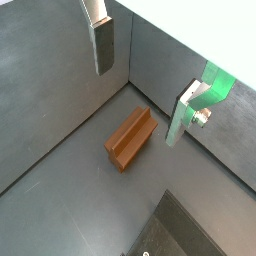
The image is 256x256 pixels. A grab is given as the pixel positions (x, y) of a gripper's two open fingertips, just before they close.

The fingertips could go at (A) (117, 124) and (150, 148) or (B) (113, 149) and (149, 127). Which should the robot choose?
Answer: A

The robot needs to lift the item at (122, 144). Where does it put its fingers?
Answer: [[118, 124], [146, 153]]

